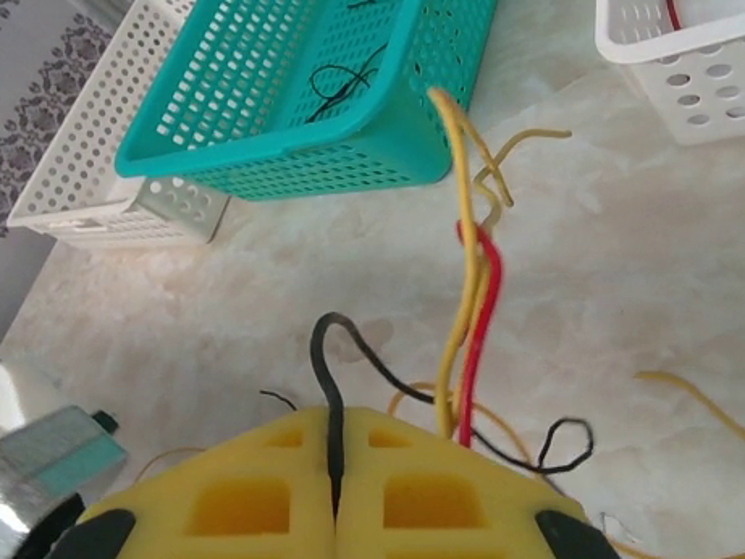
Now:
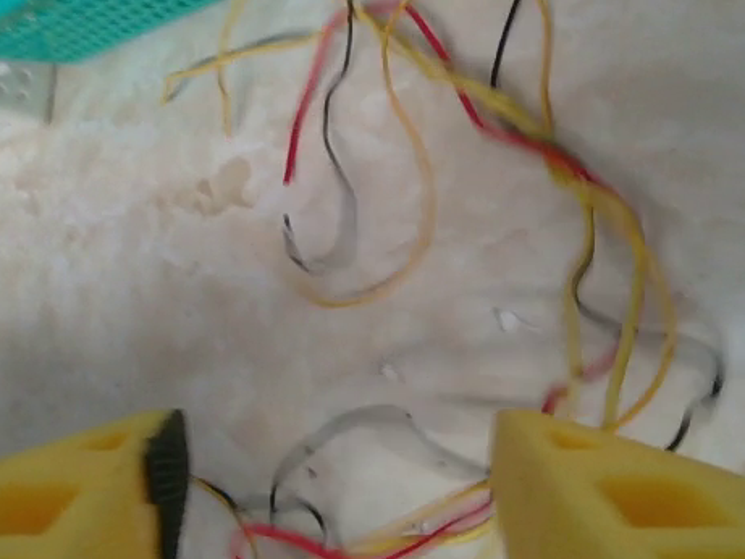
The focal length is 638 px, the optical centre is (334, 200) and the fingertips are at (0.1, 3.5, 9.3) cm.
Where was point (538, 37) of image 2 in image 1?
[671, 290]
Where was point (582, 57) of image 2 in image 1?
[710, 315]
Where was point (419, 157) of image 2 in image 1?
[551, 362]
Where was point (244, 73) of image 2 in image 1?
[406, 252]
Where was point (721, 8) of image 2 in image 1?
out of view
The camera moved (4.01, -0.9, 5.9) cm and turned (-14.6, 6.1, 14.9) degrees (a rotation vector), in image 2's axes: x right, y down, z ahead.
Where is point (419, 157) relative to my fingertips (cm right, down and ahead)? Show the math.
Same point in image 1: (551, 362)
Lens distortion: small
Without the rotation = (551, 362) rotated by (14.6, -6.1, -14.9) degrees = (486, 146)
Disparity in x = 486 - 419 = 67 px
Pixels from centre = 486 - 334 = 152 px
Depth = (focal length · move right - pixels from centre · move ahead) / disparity = (638 · 4.01 - 152 · 5.9) / 67 = (2558.38 - 896.8) / 67 = 1661.58 / 67 = 24.8 cm
Right of the camera = (x - centre x) · depth / focal length = (419 - 334) · 24.8 / 638 = 3.3 cm
Down from the camera = (y - centre y) · depth / focal length = (157 - 200) · 24.8 / 638 = -1.7 cm
Offset = (right, down, depth) - fingertips = (3.3, -1.7, 24.8) - (0.1, 3.5, 9.3) = (3.2, -5.2, 15.5) cm
Is that point where the fingertips would close? no
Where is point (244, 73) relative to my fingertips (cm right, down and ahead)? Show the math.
Same point in image 1: (406, 252)
Lens distortion: small
Without the rotation = (406, 252) rotated by (14.6, -6.1, -14.9) degrees = (328, 78)
Disparity in x = 328 - 244 = 84 px
Pixels from centre = 328 - 334 = -6 px
Depth = (focal length · move right - pixels from centre · move ahead) / disparity = (638 · 4.01 - (-6) · 5.9) / 84 = (2558.38 - (-35.4)) / 84 = 2593.78 / 84 = 30.9 cm
Right of the camera = (x - centre x) · depth / focal length = (244 - 334) · 30.9 / 638 = -4.4 cm
Down from the camera = (y - centre y) · depth / focal length = (73 - 200) · 30.9 / 638 = -6.2 cm
Offset = (right, down, depth) - fingertips = (-4.4, -6.2, 30.9) - (0.1, 3.5, 9.3) = (-4.5, -9.7, 21.6) cm
Is that point where the fingertips would close? no
